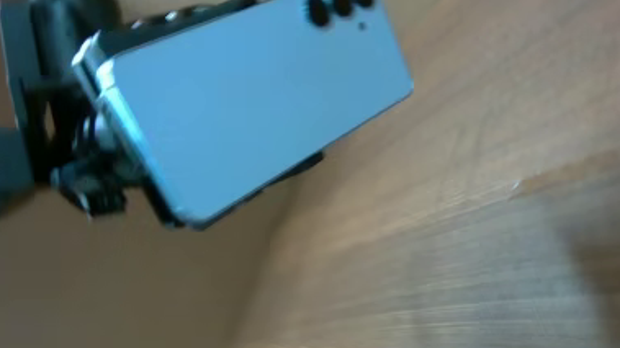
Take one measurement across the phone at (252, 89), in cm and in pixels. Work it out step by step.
Real size ~ 6.9 cm
Edge pixels: (225, 16), (284, 173)
Size in pixels = sqrt((284 - 225)**2 + (173 - 16)**2) = 168 px
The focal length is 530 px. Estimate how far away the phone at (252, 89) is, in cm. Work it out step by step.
Depth = focal length * real size / size in pixels = 530 * 6.9 / 168 = 21.8 cm
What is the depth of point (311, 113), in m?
0.24
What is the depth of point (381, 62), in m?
0.27
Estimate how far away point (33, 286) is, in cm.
84.1
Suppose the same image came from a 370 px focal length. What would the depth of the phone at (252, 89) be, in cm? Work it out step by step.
Depth = focal length * real size / size in pixels = 370 * 6.9 / 168 = 15.2 cm
